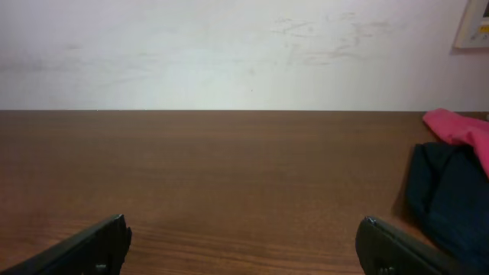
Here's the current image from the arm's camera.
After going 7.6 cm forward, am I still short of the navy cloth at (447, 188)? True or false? true
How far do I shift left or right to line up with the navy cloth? right 25.8 cm
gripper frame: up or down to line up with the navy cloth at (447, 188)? down
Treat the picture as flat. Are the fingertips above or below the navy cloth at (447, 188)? below
